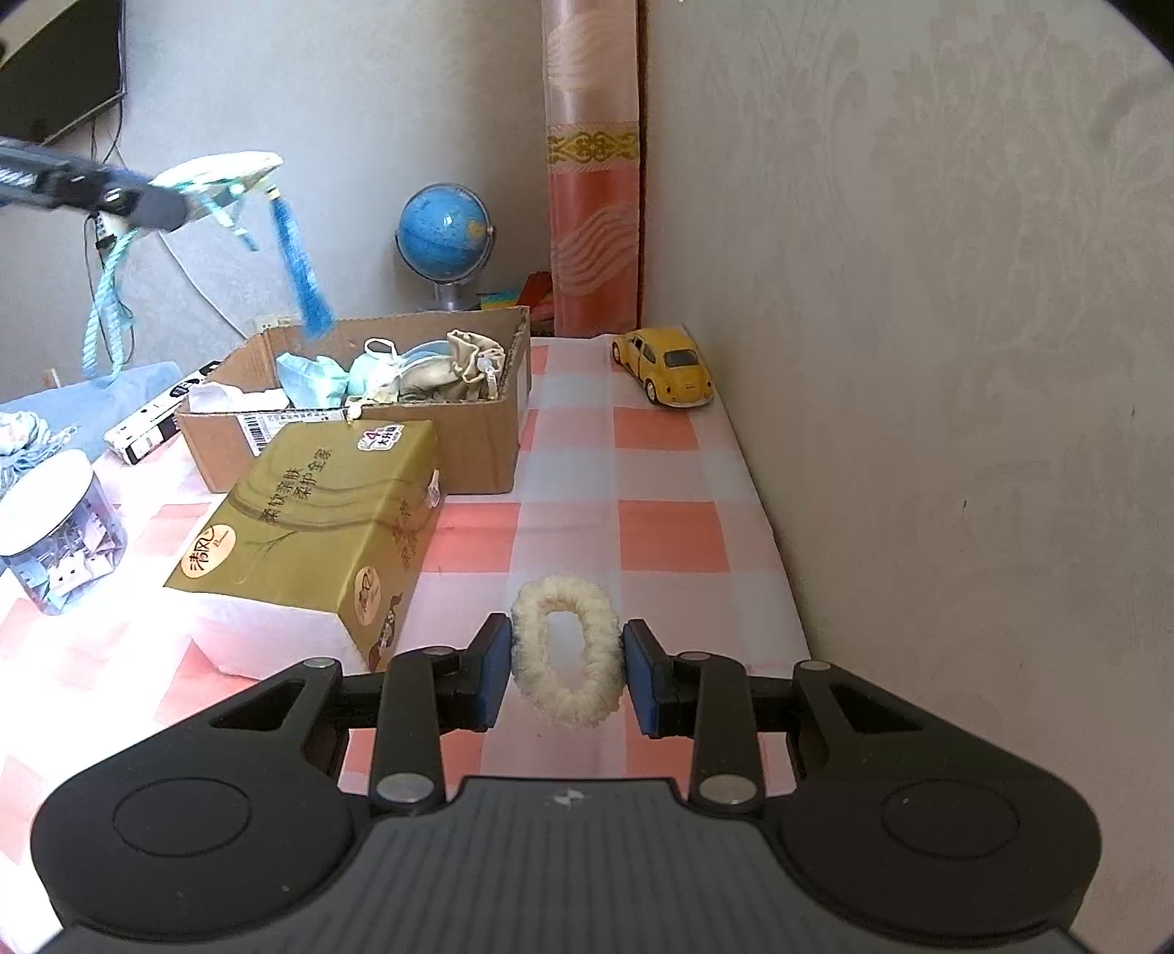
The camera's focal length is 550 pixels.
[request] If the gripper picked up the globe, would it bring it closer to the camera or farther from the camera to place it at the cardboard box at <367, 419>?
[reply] Closer.
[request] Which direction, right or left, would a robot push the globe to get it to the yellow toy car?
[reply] Right.
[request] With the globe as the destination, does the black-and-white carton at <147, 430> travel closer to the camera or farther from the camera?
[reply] Farther.
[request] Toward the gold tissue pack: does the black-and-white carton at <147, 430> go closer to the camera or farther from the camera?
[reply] Closer.
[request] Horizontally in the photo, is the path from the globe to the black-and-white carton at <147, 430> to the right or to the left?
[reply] Left.
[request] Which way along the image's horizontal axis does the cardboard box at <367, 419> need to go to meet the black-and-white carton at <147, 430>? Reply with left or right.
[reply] Left.
